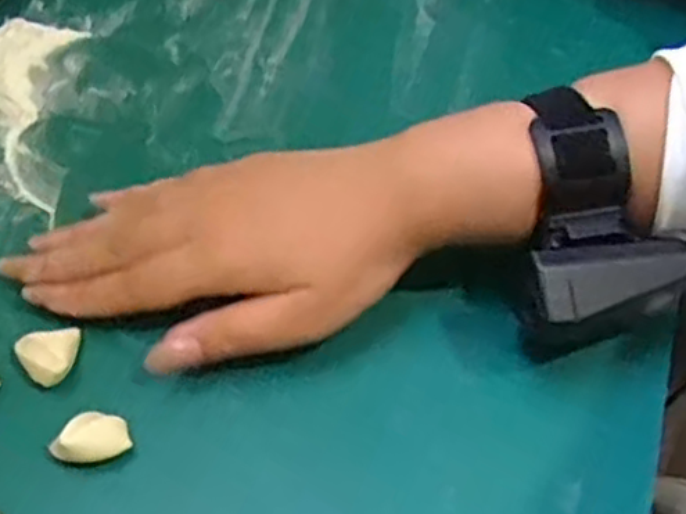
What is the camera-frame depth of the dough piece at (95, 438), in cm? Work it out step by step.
Opposite edges: (48, 447), (132, 440)
Actual size across the view ≈ 3.2 cm
Size in pixels = √((132 - 48)² + (447 - 440)²) = 84 px
Focal length ≈ 870 px
Depth = focal length × actual size / size in pixels = 870 × 3.2 / 84 = 33.1 cm
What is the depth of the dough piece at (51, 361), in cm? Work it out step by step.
Opposite edges: (13, 351), (79, 351)
Actual size across the view ≈ 2.7 cm
Size in pixels = 79 - 13 = 66 px
Depth = focal length × actual size / size in pixels = 870 × 2.7 / 66 = 35.6 cm
